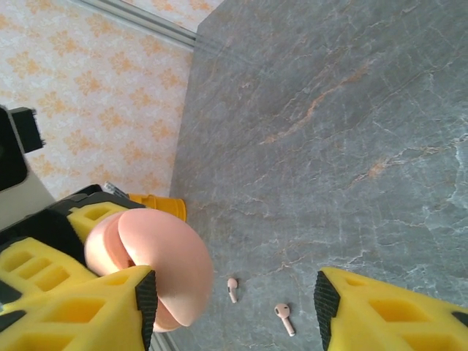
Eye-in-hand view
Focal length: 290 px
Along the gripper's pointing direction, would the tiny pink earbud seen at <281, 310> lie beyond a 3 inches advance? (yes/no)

Yes

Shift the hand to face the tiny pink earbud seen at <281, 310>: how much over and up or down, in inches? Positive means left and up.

-1.9, -7.8

